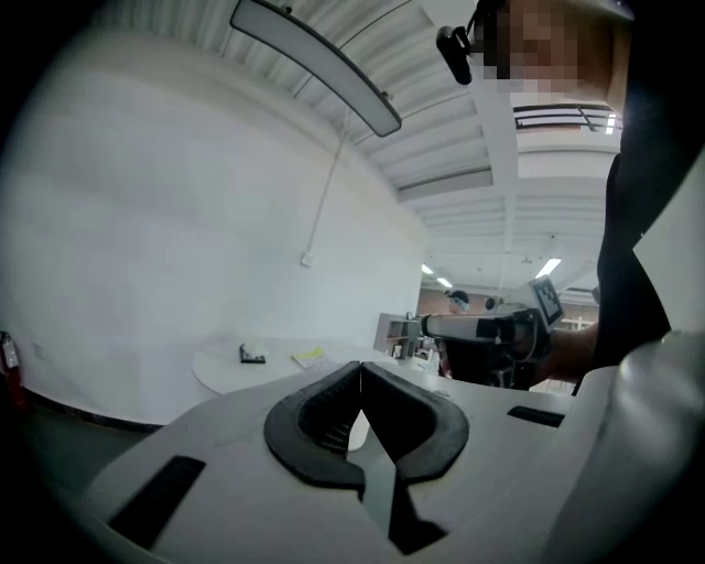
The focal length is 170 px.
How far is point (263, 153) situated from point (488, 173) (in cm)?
192.0

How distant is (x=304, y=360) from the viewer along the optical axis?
796 millimetres

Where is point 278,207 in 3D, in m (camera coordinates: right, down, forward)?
(-0.509, -0.489, 0.996)

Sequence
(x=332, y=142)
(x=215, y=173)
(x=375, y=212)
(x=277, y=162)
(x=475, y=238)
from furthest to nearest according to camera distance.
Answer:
(x=475, y=238)
(x=375, y=212)
(x=332, y=142)
(x=277, y=162)
(x=215, y=173)

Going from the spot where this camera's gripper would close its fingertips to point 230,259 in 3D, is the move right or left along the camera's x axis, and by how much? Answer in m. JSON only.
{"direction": "left", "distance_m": 0.729}

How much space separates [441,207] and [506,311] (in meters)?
2.371

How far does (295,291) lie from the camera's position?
3.734ft

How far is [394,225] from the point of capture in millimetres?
1919

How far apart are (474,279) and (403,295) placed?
12.186 ft

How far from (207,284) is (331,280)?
34.00 inches

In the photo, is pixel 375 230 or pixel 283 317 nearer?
pixel 283 317

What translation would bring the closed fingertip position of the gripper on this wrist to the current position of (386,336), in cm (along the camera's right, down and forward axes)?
(33.1, 54.9, 162.6)

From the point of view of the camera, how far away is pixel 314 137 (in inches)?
43.03

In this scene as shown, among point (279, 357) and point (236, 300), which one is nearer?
point (279, 357)

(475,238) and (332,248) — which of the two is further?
(475,238)

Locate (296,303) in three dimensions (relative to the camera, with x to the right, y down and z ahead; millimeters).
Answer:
(-416, 161, 1151)

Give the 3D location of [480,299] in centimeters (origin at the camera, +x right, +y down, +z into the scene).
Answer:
(394.8, 56.7, 448.2)

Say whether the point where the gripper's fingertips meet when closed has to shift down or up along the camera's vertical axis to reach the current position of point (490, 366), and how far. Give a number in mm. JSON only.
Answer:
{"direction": "down", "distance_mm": 43}

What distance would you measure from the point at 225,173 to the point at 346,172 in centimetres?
99.1

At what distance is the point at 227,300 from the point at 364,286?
1.150m

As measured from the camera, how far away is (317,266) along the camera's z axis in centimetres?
124.7

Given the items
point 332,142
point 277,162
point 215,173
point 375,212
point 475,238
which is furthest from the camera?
point 475,238

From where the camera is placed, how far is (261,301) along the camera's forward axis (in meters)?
0.979

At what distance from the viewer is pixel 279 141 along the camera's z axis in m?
0.918

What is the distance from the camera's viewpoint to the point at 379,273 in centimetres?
177.3

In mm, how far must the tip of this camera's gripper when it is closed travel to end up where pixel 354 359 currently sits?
1003

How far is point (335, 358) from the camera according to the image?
3.134 feet
